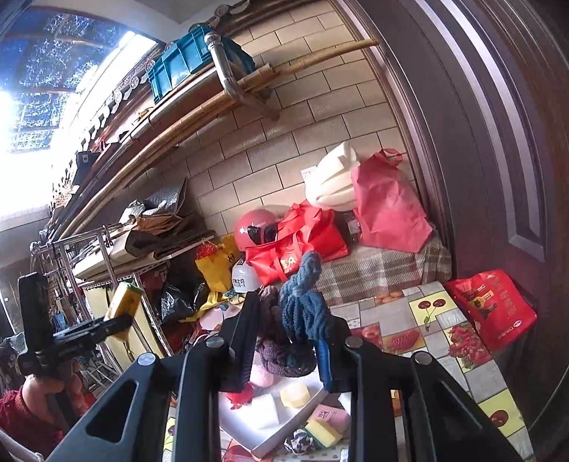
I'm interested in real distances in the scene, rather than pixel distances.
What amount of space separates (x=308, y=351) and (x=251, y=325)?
30mm

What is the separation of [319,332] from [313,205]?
0.877 metres

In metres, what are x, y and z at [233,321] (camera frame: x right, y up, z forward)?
(-0.023, -0.040, 0.096)

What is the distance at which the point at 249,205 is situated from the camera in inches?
50.64

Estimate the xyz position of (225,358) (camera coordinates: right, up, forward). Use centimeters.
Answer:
(-2.2, -4.8, 7.5)

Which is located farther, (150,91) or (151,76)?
(150,91)

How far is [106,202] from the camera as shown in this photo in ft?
3.826

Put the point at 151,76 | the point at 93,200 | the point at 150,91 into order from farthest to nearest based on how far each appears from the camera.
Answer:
the point at 150,91 → the point at 93,200 → the point at 151,76

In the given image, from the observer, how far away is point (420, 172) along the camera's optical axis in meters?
0.813

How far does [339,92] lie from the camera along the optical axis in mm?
1009

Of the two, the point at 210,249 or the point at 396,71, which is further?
the point at 210,249

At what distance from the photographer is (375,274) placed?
0.801m

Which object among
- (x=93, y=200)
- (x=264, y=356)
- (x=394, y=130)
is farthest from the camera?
(x=93, y=200)

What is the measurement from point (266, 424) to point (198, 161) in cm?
137.4

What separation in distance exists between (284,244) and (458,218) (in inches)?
26.84

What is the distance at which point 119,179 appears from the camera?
1.030 meters

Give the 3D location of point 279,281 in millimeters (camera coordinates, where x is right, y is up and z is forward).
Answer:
(-20, -206, 934)

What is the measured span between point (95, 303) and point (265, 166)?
1.724m

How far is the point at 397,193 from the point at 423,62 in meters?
0.523

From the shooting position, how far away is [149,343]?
1123mm

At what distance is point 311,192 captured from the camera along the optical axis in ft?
3.071

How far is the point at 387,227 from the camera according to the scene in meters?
0.742

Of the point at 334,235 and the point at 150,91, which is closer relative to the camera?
the point at 334,235
